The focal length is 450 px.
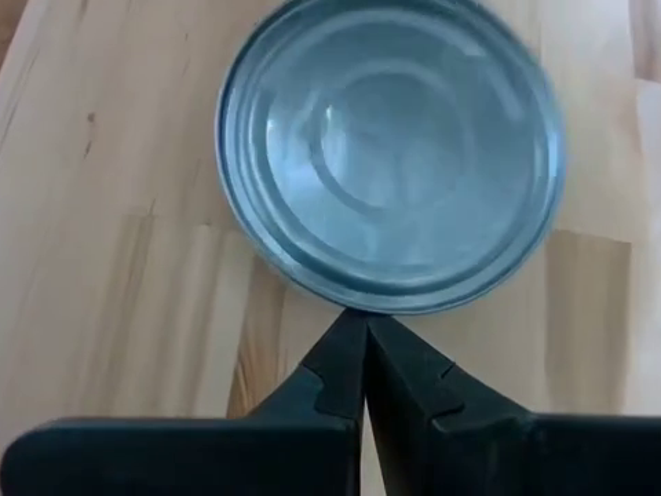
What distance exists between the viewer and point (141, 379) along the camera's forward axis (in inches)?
4.76

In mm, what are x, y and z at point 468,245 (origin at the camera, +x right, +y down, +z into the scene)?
(38, -1, 122)

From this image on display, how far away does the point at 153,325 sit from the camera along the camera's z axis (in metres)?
0.125

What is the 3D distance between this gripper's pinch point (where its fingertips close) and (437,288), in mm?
23

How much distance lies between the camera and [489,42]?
123 millimetres

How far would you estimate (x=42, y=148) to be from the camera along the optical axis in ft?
0.442

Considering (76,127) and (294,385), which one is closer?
(294,385)

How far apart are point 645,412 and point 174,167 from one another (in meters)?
0.167

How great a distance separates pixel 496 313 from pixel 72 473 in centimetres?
12.9

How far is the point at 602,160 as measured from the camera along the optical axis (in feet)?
0.540

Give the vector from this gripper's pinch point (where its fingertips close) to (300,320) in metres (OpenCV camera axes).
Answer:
(-0.018, 0.001, 0.023)

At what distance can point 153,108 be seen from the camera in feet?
0.473

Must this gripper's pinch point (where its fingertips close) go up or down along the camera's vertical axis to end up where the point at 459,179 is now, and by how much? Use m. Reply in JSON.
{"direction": "up", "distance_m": 0.039}

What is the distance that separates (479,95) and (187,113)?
9.1 centimetres

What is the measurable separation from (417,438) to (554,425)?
1.23 inches

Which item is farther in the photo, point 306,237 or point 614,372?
point 614,372

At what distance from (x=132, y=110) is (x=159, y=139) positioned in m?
0.013

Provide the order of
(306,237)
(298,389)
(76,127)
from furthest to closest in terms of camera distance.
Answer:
(76,127) > (306,237) > (298,389)

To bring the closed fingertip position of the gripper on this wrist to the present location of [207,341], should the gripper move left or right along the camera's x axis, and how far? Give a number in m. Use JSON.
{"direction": "left", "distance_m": 0.044}

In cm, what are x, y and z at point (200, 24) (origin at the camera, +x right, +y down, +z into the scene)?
(-4.6, -7.8, 15.6)

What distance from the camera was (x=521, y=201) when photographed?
0.410 feet

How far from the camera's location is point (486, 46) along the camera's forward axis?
0.123 meters

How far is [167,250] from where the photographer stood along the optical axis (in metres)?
0.132

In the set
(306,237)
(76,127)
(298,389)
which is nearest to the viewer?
(298,389)

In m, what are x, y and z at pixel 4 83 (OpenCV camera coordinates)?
(-0.103, -0.052, 0.139)

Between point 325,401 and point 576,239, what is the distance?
0.421 ft

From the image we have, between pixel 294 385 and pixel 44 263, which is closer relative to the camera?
pixel 294 385
